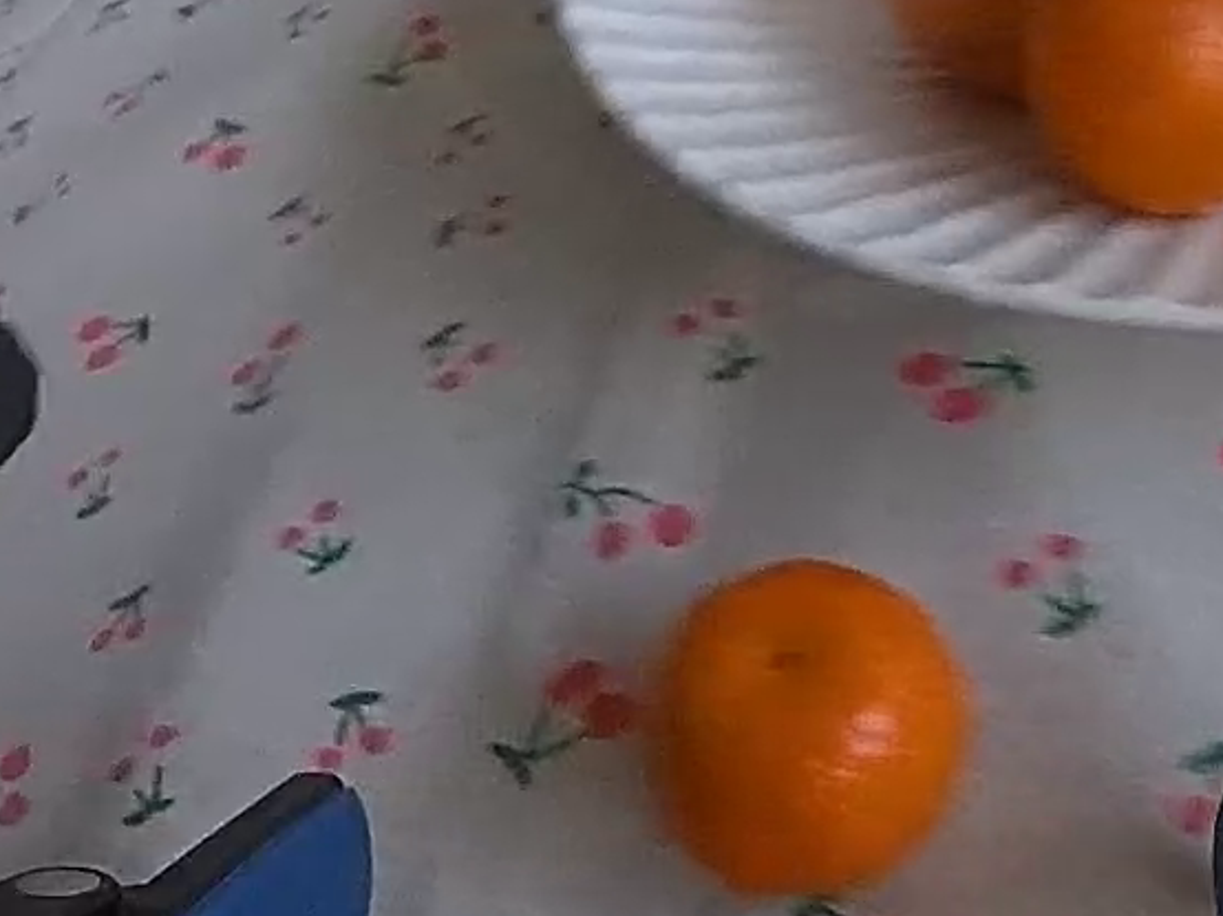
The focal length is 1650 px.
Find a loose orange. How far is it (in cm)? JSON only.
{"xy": [809, 725], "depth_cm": 16.1}
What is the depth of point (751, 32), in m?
0.234
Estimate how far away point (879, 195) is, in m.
0.196
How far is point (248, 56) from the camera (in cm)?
31.7
